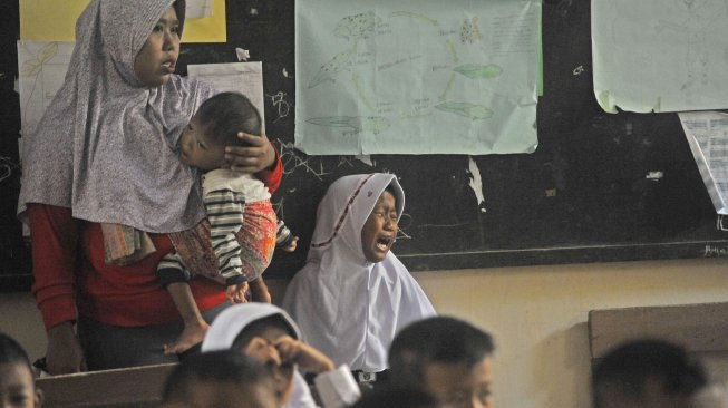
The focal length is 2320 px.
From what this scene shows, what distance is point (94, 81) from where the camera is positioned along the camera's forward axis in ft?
19.9

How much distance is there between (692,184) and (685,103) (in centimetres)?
28

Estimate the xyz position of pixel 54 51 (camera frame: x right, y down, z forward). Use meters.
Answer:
(-0.91, -0.45, 6.83)

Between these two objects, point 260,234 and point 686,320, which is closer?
point 260,234

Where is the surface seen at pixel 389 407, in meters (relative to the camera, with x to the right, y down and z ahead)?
(0.04, 0.34, 3.91)

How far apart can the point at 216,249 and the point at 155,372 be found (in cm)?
82

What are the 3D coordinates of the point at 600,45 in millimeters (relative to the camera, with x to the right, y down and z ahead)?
(789, -531, 7751)

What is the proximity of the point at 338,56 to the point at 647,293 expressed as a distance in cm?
146

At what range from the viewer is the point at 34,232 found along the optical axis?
237 inches

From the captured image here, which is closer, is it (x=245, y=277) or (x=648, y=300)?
(x=245, y=277)

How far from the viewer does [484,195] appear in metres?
7.66

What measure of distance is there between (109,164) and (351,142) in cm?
158

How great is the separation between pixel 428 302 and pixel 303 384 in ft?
8.40

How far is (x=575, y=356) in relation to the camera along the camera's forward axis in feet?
26.0

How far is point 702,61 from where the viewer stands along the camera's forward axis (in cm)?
789

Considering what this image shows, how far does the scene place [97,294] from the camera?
6074 mm

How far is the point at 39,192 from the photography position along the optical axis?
5957 millimetres

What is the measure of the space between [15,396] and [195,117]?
1.29 metres

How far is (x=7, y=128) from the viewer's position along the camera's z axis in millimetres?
6829

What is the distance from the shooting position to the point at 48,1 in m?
6.84
